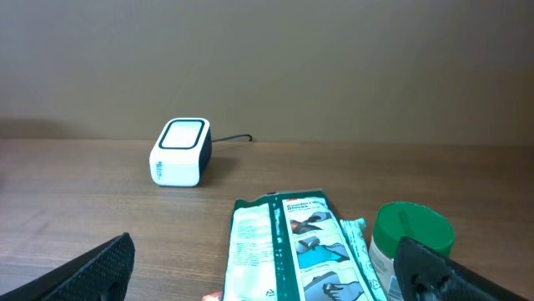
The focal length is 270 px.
<question>What's the straight-line gap from fingertip to the green-lidded jar at <406, 218> (cm)?</question>
<answer>21.5</answer>
<question>Along the gripper's forward direction, how far do the fingertips have left to the white barcode scanner at <180, 154> (cm)?</question>
<answer>34.1</answer>
<question>Which direction and how far sideways to align the fingertips with the white barcode scanner at <180, 154> (cm)? Positive means left.</question>
<answer>14.5</answer>
